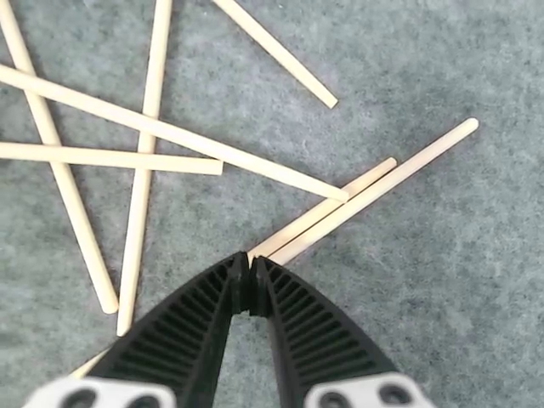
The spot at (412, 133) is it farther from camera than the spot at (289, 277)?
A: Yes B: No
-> A
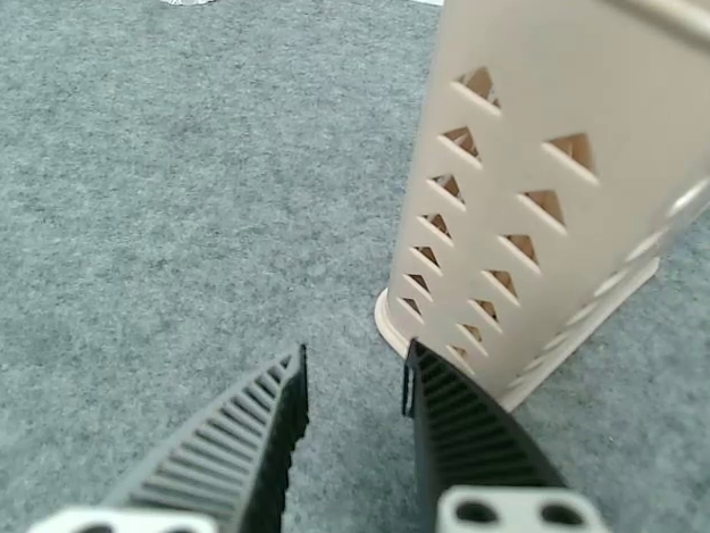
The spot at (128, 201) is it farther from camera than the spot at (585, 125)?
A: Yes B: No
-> A
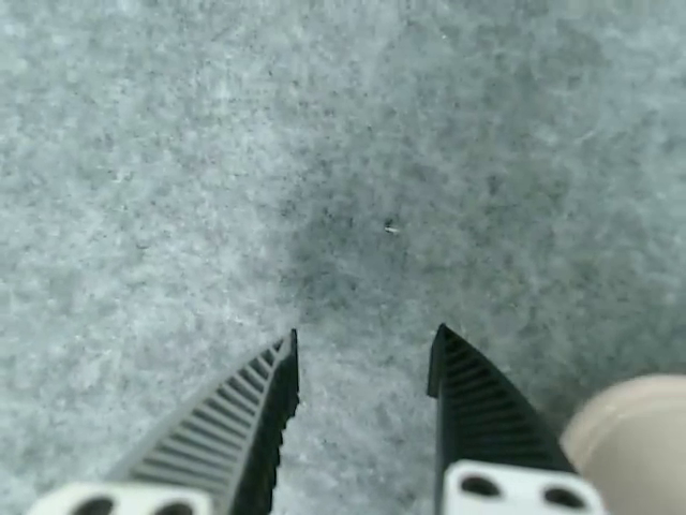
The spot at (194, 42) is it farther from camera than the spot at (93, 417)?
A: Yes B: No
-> B
